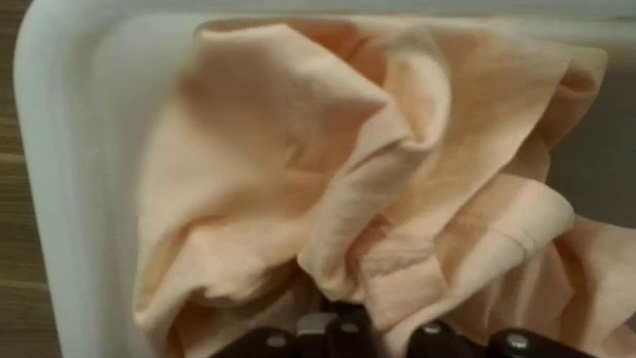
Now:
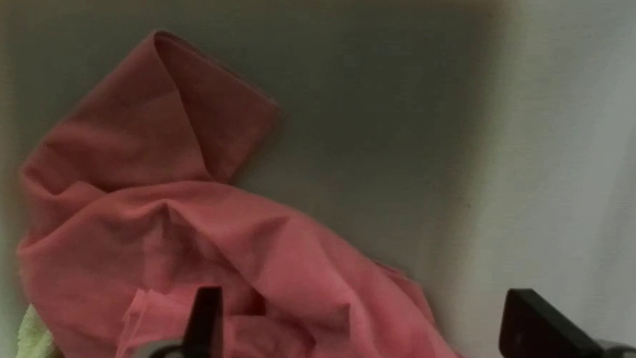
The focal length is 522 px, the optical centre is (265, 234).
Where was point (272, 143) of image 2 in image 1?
hidden
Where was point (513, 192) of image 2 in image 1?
out of view
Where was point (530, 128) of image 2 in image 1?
out of view
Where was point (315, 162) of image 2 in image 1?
hidden
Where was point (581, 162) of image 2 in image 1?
out of view
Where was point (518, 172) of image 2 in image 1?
out of view
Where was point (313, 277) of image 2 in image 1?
out of view
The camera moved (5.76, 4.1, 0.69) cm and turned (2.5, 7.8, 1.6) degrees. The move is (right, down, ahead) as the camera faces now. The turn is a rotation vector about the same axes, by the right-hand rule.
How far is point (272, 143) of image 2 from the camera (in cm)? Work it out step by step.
Same point in image 1: hidden, so can't triangulate
Depth ≈ 23.6 cm
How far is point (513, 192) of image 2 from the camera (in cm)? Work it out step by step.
Same point in image 1: out of view, so can't triangulate
Depth ≈ 22.1 cm
